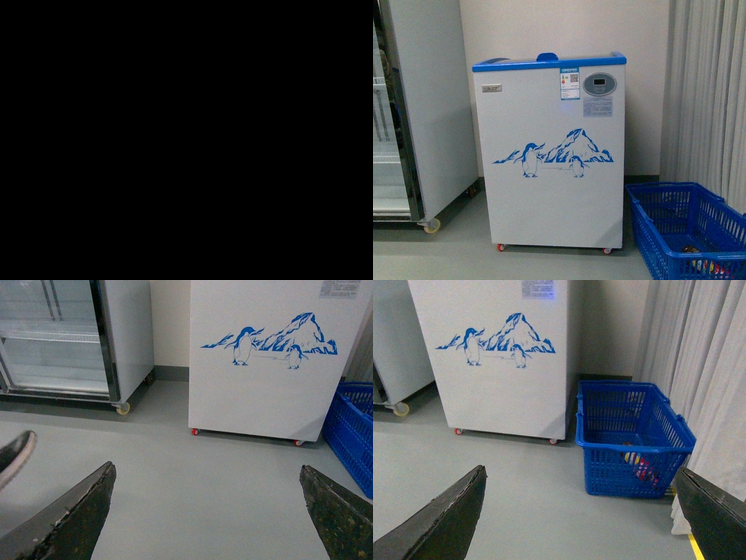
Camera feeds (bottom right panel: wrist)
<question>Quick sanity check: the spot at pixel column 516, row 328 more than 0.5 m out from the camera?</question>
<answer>Yes.</answer>
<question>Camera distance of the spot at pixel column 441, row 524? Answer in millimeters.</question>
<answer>70 mm, roughly.</answer>
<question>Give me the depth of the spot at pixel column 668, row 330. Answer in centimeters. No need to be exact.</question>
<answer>It's 85 cm away.</answer>
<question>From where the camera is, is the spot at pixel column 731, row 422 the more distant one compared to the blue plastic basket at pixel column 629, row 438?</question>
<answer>No.</answer>
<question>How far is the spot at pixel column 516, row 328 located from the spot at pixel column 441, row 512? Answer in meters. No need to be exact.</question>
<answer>Straight line: 0.76 m.</answer>
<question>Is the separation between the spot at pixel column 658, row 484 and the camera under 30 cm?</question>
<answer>No.</answer>
